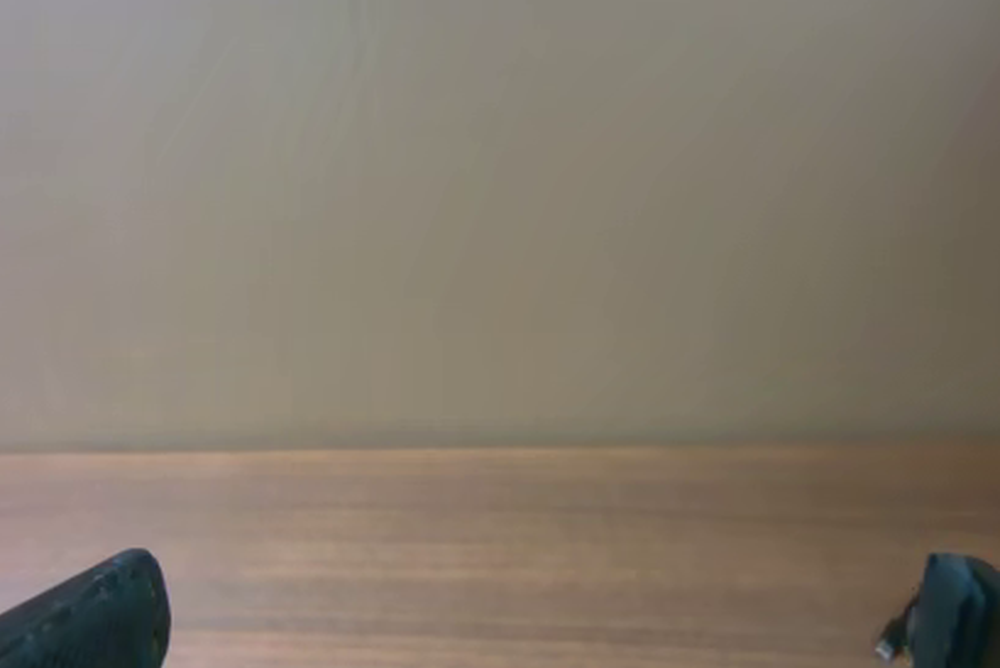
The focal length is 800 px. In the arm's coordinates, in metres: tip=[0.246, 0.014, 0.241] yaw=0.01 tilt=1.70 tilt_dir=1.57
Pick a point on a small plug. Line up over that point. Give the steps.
Small plug: at (891, 647)
Going straight down, the gripper lands: below the image
Gap right in the image ≈ 0.158 m
Gap up in the image ≈ 0.269 m
Image right, in the arm's axes = (cos(yaw), sin(yaw)) = (cos(0.01), sin(0.01)) = (1.000, 0.010)
Image up, in the arm's axes = (-sin(yaw), cos(yaw)) = (-0.010, 1.000)
Move = gap right × image right + gap up × image up = 0.158 × (1.000, 0.010) + 0.269 × (-0.010, 1.000) = (0.155, 0.271) m
New position = tip + move = (0.246, 0.014) + (0.155, 0.271) = (0.401, 0.285) m
Distance to move = √(0.155² + 0.271²) = 0.312 m
Lined up already (within 0.02 m)? 0.312 ≥ 0.02, so no
